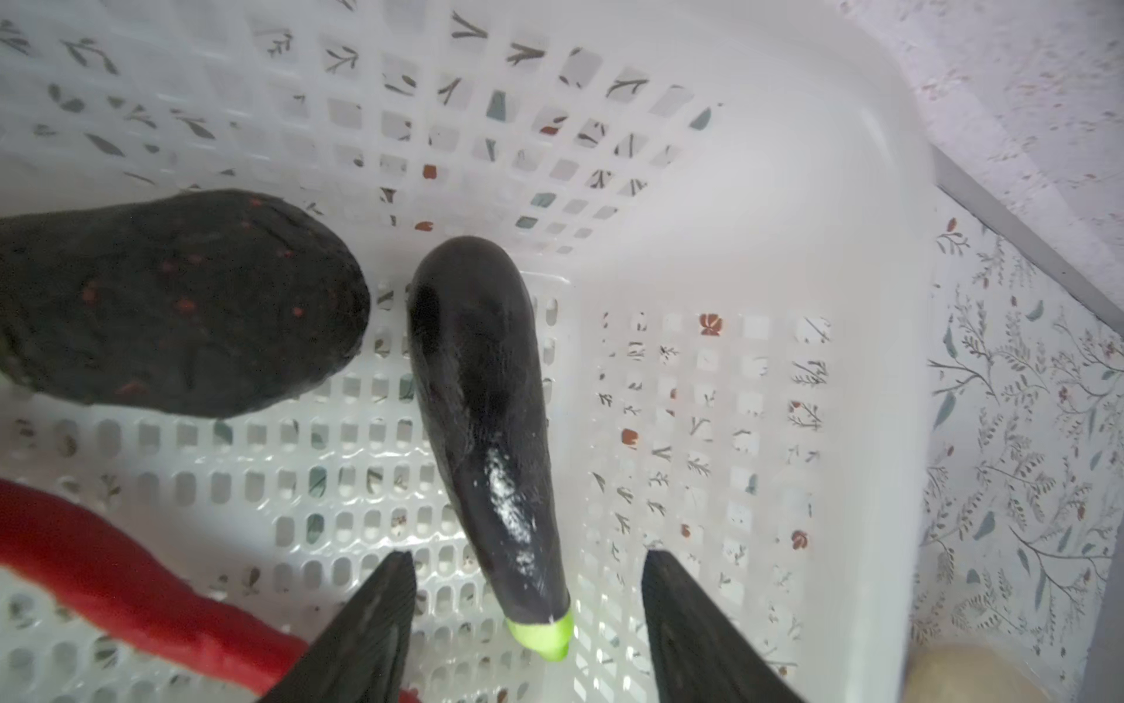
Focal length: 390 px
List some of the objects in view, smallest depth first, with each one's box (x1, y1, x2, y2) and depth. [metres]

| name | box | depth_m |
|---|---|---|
| dark purple eggplant | [0, 190, 370, 418] | 0.083 |
| red chili pepper | [0, 480, 308, 694] | 0.104 |
| white plastic basket | [0, 0, 930, 703] | 0.107 |
| dark purple eggplant | [409, 237, 573, 660] | 0.116 |

